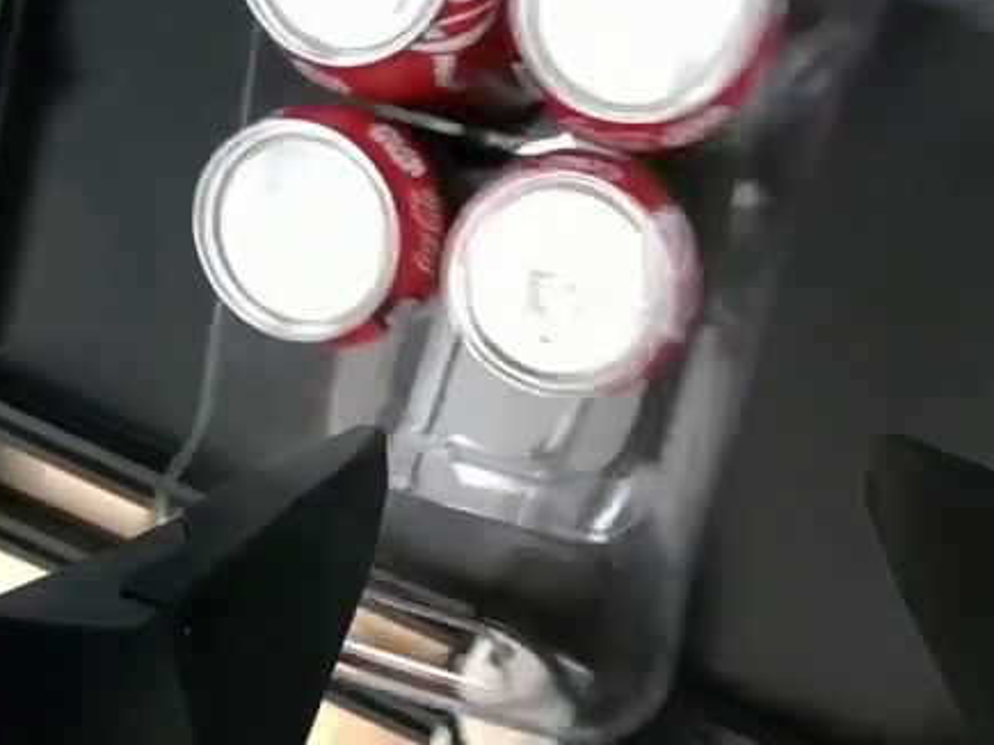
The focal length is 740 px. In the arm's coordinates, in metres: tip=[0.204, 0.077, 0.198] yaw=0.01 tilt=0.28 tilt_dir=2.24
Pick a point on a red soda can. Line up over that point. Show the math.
Red soda can: pixel (570, 277)
Where the gripper would land: (675, 328)
Offset right in the picture: about -0.020 m
Offset up in the picture: about 0.025 m
Picture right, in the arm's axes = (cos(yaw), sin(yaw)) = (cos(0.01), sin(0.01)) = (1.000, 0.010)
Picture up, in the arm's axes = (-sin(yaw), cos(yaw)) = (-0.010, 1.000)
Move = offset right * picture right + offset up * picture up = -0.020 * (1.000, 0.010) + 0.025 * (-0.010, 1.000) = (-0.020, 0.025) m
Goal = tip + move = (0.204, 0.077) + (-0.020, 0.025) = (0.184, 0.102) m
Length of the move = sqrt((-0.020)^2 + 0.025^2) = 0.032 m
Already lined up (within 0.02 m)? 0.032 >= 0.02, so no
